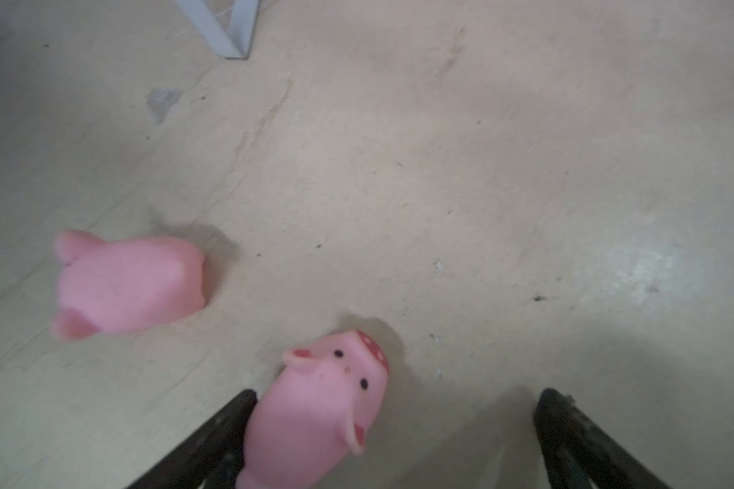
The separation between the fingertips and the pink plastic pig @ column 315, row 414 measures 0.028 m.
